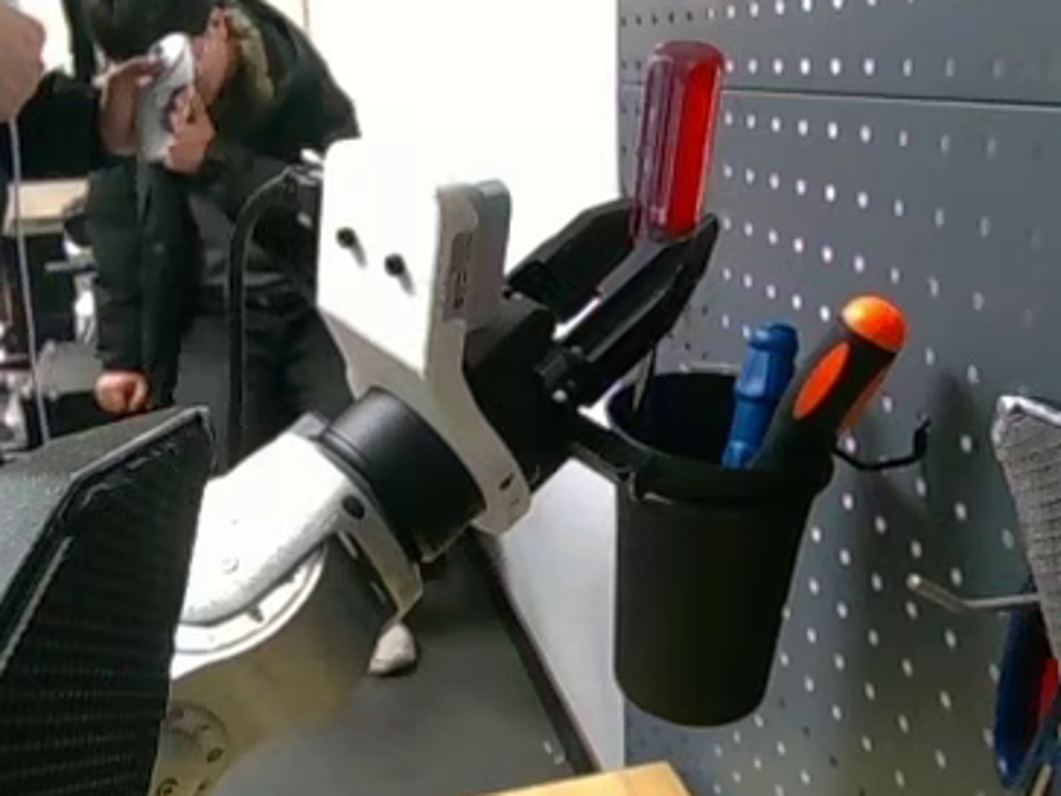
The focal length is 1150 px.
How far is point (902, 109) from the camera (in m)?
0.390
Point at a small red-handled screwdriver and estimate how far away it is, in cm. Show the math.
Pixel: (838, 380)
Opposite edges: (782, 470), (885, 300)
Size in pixels = sqrt((885 - 782)^2 + (470 - 300)^2) = 199 px
Actual size: about 6.6 cm
Distance from the camera = focal length * actual size / size in pixels = 1150 * 6.6 / 199 = 38.1 cm
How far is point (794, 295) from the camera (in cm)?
48.5
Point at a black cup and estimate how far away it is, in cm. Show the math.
Pixel: (706, 552)
Opposite edges: (619, 551), (800, 547)
Size in pixels = sqrt((800 - 619)^2 + (551 - 547)^2) = 181 px
Actual size: about 6.5 cm
Distance from the camera = focal length * actual size / size in pixels = 1150 * 6.5 / 181 = 41.3 cm
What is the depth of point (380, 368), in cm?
30.5
